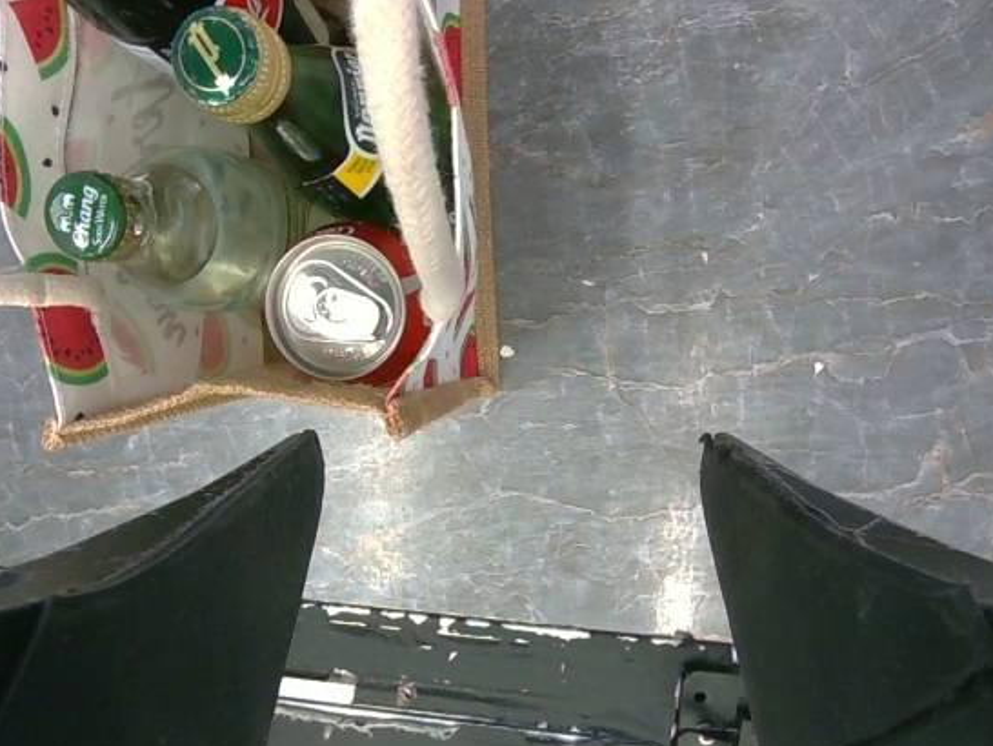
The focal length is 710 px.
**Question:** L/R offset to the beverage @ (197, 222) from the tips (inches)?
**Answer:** Left by 4.3 inches

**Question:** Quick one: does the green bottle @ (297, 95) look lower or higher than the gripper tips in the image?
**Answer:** Higher

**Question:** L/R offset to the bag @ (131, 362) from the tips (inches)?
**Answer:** Left by 5.9 inches

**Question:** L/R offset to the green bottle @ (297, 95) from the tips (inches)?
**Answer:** Left by 2.6 inches

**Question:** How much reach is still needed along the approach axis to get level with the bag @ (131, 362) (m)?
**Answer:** 0.100 meters

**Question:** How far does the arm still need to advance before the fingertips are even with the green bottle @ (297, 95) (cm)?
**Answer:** 12.1 centimeters

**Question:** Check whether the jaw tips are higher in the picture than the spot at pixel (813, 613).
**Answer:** Yes

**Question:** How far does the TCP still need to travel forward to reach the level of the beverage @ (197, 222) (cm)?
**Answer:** 11.6 centimeters

